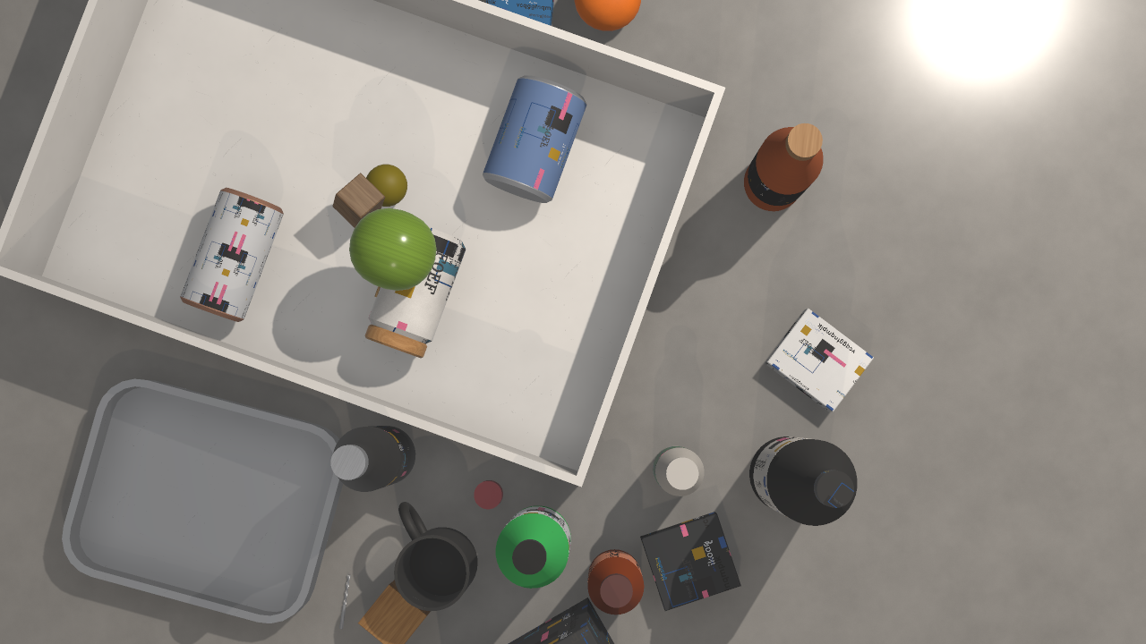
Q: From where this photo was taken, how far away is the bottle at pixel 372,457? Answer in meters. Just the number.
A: 1.31
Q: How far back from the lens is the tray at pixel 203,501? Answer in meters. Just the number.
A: 1.49
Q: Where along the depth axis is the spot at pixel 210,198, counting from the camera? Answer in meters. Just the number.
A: 1.51
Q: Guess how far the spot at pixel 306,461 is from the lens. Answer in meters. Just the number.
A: 1.49
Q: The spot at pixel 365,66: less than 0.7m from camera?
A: No
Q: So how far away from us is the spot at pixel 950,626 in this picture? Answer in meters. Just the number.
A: 1.48
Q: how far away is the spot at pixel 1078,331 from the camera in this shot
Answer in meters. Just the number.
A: 1.49
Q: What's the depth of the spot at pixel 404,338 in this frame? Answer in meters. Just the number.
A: 1.44
